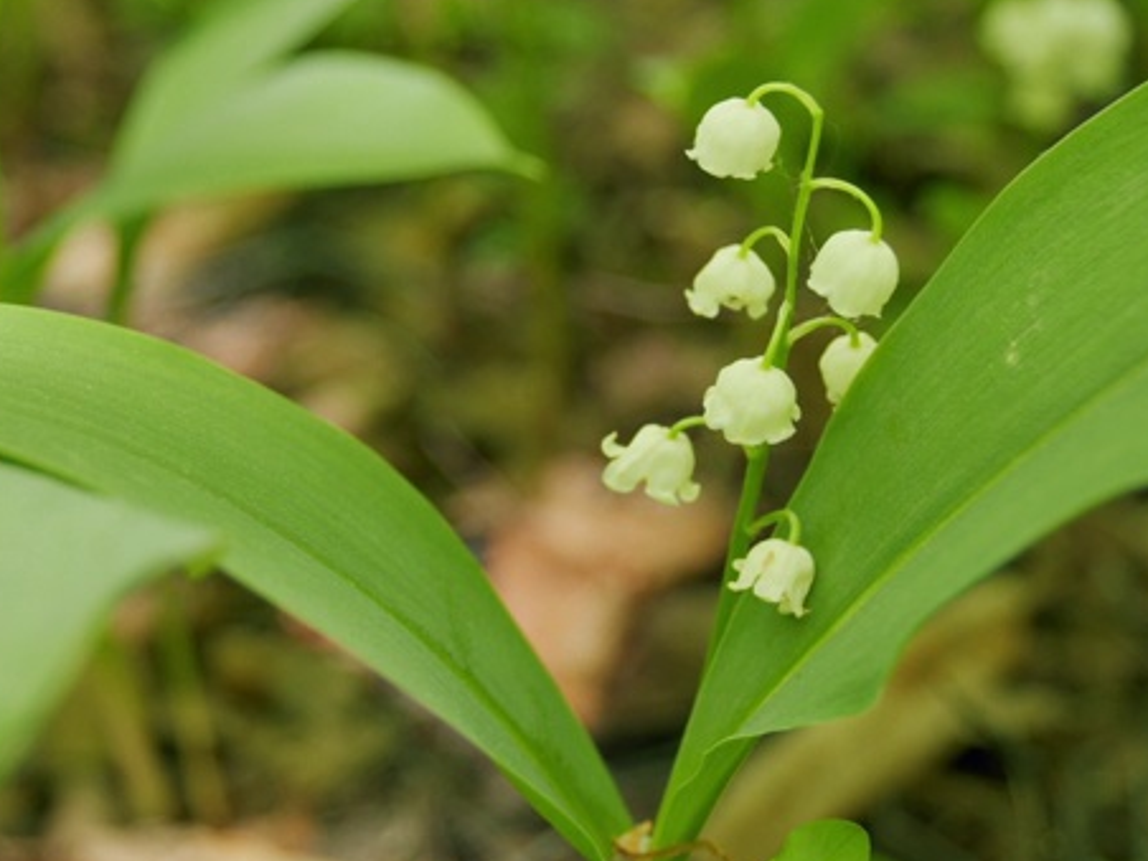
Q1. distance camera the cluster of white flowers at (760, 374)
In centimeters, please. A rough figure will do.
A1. Approx. 21 centimeters

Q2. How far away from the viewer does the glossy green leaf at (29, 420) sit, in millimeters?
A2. Approx. 185 millimeters

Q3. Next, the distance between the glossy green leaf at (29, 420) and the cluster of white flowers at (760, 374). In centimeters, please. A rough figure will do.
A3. Approx. 7 centimeters

